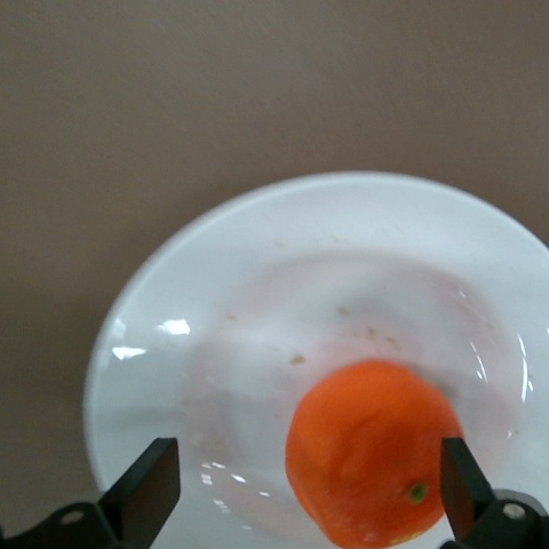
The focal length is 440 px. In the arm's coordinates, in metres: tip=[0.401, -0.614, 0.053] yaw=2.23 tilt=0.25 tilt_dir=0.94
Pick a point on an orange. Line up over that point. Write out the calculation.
Orange: pixel (370, 428)
Going straight down, the gripper lands at: (310, 430)
Error right in the picture: about 0.023 m
Error up in the picture: about 0.004 m
Picture right, in the arm's axes = (cos(yaw), sin(yaw)) = (cos(2.23), sin(2.23)) = (-0.612, 0.790)
Picture up, in the arm's axes = (-sin(yaw), cos(yaw)) = (-0.790, -0.612)
Move = error right * picture right + error up * picture up = 0.023 * (-0.612, 0.790) + 0.004 * (-0.790, -0.612) = (-0.017, 0.016) m
Goal = tip + move = (0.401, -0.614) + (-0.017, 0.016) = (0.384, -0.598) m
Length of the move = sqrt((-0.017)^2 + 0.016^2) = 0.023 m
Lined up to begin with (within 0.02 m)? 0.023 >= 0.02, so no
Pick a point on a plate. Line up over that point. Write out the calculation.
Plate: pixel (313, 275)
Going straight down, the gripper lands at: (310, 430)
Error right in the picture: about 0.004 m
Error up in the picture: about 0.053 m
Picture right, in the arm's axes = (cos(yaw), sin(yaw)) = (cos(2.23), sin(2.23)) = (-0.612, 0.790)
Picture up, in the arm's axes = (-sin(yaw), cos(yaw)) = (-0.790, -0.612)
Move = error right * picture right + error up * picture up = 0.004 * (-0.612, 0.790) + 0.053 * (-0.790, -0.612) = (-0.044, -0.029) m
Goal = tip + move = (0.401, -0.614) + (-0.044, -0.029) = (0.357, -0.643) m
Length of the move = sqrt((-0.044)^2 + (-0.029)^2) = 0.053 m
Lined up to begin with (within 0.02 m)? 0.053 >= 0.02, so no
